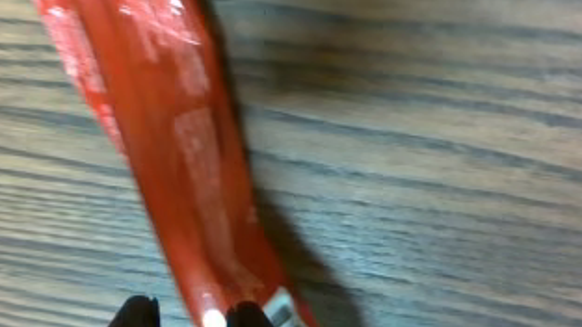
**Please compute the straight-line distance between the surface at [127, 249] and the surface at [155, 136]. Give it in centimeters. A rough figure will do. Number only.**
4

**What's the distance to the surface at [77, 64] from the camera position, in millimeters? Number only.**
115

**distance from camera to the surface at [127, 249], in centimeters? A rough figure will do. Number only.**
14

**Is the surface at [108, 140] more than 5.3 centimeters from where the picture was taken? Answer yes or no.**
Yes

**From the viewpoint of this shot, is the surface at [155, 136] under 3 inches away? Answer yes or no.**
No

